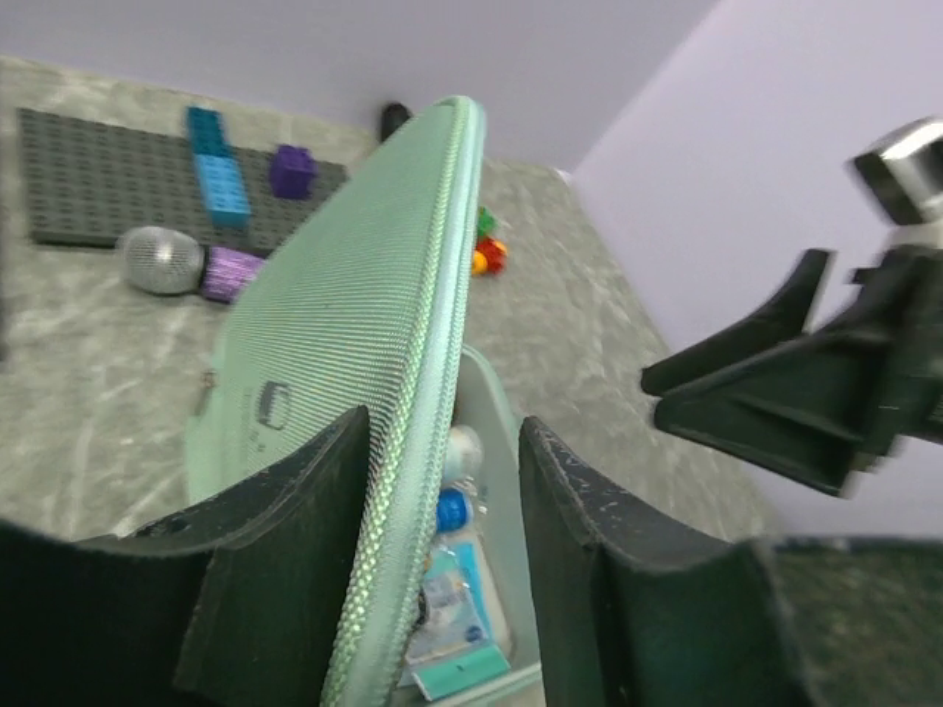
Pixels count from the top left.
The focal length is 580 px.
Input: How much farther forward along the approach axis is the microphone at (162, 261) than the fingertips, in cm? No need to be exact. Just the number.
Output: 24
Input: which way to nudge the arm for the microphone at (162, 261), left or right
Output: left
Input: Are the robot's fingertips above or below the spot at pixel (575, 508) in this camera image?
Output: above
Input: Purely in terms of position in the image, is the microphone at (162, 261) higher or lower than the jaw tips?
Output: higher
